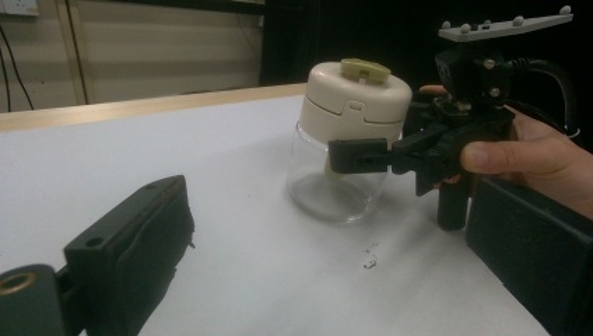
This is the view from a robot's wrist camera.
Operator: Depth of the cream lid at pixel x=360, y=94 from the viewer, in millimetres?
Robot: Approx. 199 mm
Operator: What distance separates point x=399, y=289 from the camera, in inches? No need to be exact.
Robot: Approx. 8 in
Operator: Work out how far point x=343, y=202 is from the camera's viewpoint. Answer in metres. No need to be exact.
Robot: Approx. 0.24 m
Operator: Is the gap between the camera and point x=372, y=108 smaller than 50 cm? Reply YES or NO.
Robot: YES
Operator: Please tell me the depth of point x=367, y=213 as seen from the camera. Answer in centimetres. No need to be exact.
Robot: Approx. 26 cm
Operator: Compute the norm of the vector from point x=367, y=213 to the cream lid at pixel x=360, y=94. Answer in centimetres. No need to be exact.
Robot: Approx. 11 cm
